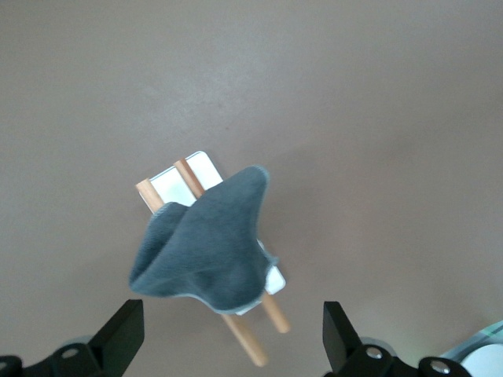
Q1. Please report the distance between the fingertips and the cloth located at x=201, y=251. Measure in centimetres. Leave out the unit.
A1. 13.0

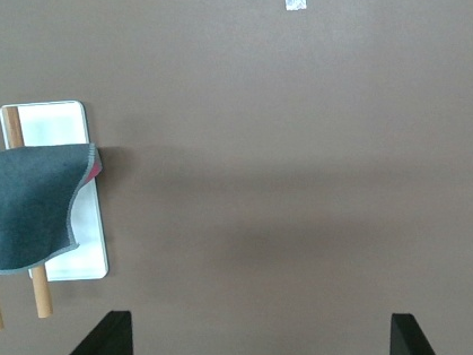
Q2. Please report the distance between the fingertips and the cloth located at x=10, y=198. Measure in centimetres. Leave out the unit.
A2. 38.7

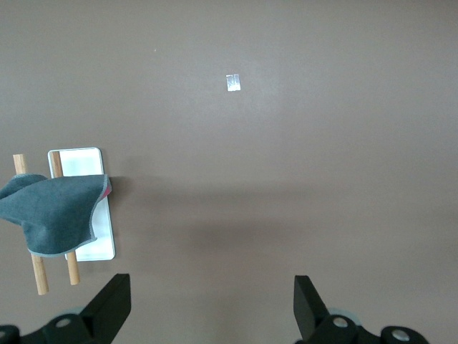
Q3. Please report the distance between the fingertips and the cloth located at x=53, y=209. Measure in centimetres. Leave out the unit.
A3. 38.9

